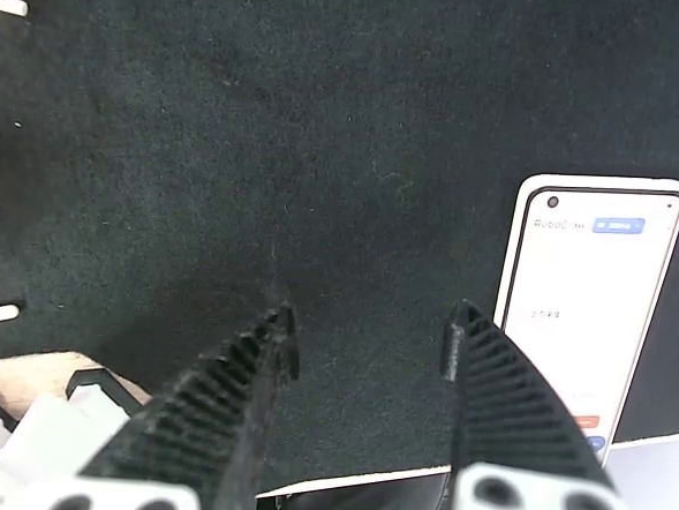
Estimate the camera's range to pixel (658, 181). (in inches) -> 9.7in from the camera.
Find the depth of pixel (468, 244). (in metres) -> 0.245m from the camera.
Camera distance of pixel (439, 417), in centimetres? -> 28.3cm, roughly.
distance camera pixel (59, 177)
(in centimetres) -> Approximately 20.9cm.
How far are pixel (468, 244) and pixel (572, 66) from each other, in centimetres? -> It's about 8.6cm.
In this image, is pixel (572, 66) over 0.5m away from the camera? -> Nope
